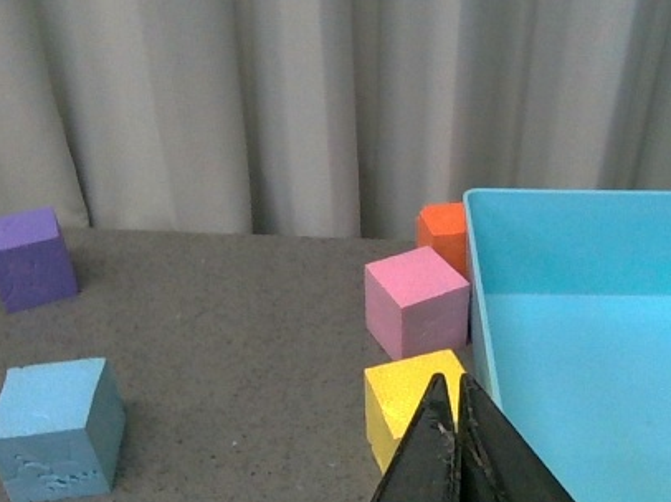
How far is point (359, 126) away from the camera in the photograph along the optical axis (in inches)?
25.17

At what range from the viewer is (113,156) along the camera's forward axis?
2.174ft

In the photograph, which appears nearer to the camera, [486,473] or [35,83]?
[486,473]

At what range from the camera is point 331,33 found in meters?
0.566

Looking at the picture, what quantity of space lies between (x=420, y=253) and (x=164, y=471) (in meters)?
0.244

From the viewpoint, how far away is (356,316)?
558 millimetres

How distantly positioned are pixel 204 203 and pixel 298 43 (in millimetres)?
189

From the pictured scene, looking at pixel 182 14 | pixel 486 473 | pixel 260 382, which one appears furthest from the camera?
pixel 182 14

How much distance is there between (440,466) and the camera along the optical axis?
0.077 metres

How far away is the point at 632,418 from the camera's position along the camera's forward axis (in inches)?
17.44

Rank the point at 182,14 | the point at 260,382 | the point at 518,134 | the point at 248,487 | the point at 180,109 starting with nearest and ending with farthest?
the point at 248,487 < the point at 260,382 < the point at 182,14 < the point at 180,109 < the point at 518,134

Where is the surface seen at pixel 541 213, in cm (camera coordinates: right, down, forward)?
(17.0, -3.1, 53.4)

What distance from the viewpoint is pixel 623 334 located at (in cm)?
51.8

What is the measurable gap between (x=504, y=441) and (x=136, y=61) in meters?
0.576

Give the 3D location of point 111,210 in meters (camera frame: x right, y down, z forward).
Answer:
(-0.232, -0.042, 0.701)

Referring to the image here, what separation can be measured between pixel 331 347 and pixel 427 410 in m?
0.440

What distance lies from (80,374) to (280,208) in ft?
1.035

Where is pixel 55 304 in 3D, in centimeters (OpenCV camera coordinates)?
(-24.4, 4.7, 59.2)

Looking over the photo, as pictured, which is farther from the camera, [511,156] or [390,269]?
[511,156]

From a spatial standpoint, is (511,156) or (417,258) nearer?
(417,258)

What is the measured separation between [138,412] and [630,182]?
20.24 inches

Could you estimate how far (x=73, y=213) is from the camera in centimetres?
70.0

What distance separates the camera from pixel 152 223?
694 millimetres
